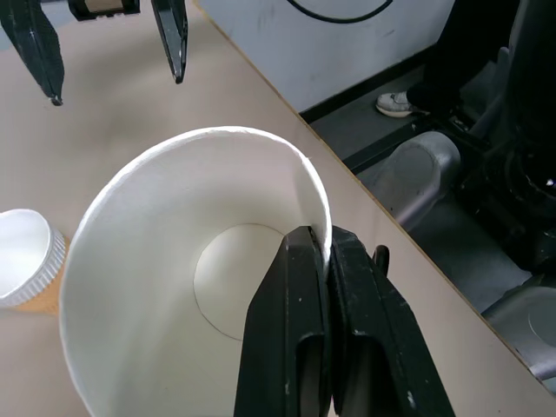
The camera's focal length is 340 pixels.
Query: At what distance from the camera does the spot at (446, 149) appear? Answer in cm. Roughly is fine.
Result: 45 centimetres
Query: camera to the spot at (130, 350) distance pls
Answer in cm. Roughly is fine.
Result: 10 centimetres
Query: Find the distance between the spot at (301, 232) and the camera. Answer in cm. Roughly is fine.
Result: 8 centimetres
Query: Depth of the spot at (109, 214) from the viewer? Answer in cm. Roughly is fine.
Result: 9 centimetres
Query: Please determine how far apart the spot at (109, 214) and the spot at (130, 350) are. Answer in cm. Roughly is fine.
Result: 4 centimetres
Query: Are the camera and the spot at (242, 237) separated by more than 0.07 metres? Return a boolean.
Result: true
